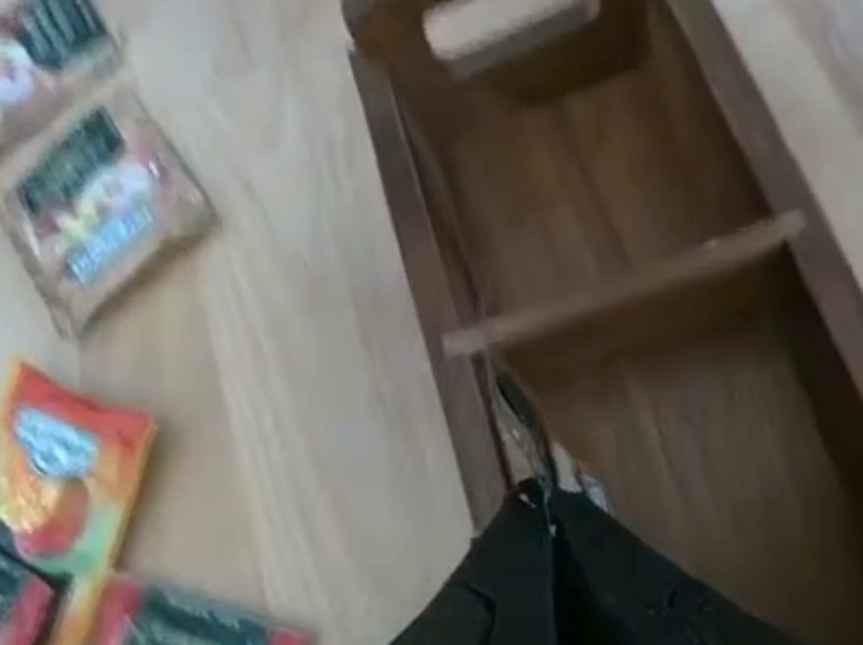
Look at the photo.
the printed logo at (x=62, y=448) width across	1.7 cm
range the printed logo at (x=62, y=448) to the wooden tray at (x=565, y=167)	16.4 cm
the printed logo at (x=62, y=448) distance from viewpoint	20.5 cm
